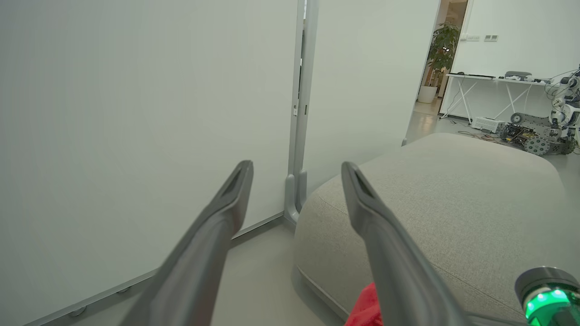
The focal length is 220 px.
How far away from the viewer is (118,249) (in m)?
0.51

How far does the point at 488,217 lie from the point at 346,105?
62.6 cm

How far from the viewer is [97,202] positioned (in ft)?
1.49

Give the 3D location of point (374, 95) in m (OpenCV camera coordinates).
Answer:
(0.409, -0.293, 1.064)

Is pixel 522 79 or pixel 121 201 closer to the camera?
pixel 121 201

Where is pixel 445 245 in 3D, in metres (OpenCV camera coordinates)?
(0.276, 0.161, 0.384)

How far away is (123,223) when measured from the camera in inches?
19.68

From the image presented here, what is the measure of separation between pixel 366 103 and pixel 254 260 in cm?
82.0

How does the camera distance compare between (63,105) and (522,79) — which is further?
(522,79)

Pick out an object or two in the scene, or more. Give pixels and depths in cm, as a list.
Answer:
- grey seat [452, 203]: 47.9 cm

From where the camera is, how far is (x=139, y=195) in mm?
507

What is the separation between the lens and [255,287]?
0.64m

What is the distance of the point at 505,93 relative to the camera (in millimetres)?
2872

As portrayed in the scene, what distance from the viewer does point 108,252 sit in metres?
0.50

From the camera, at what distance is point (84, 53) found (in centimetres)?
36.9

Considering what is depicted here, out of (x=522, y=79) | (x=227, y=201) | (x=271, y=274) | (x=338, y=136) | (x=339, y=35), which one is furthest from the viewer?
(x=522, y=79)

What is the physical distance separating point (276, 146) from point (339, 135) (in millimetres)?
354

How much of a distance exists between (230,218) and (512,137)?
342.3 centimetres
